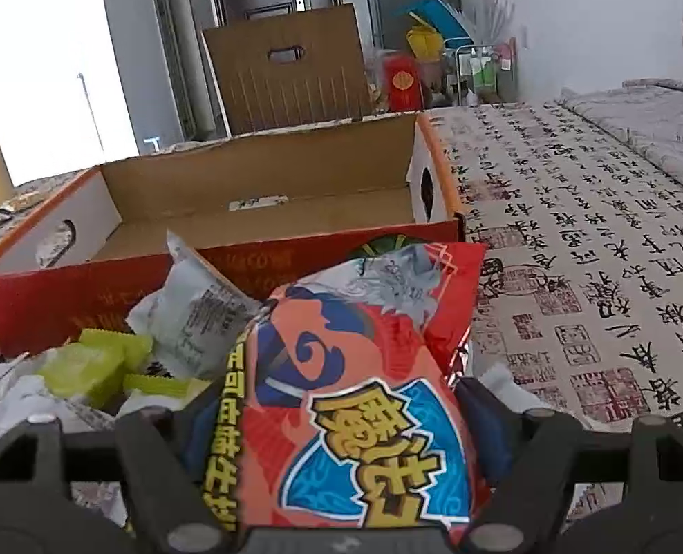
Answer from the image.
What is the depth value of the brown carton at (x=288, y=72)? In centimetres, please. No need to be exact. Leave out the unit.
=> 122
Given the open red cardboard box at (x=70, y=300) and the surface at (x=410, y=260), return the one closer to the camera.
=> surface at (x=410, y=260)
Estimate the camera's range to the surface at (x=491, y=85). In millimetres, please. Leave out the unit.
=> 1902
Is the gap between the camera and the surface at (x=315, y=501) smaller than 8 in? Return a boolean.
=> True
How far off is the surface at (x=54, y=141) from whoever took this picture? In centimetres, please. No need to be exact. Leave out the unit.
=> 271
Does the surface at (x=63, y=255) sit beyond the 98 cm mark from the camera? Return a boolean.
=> False
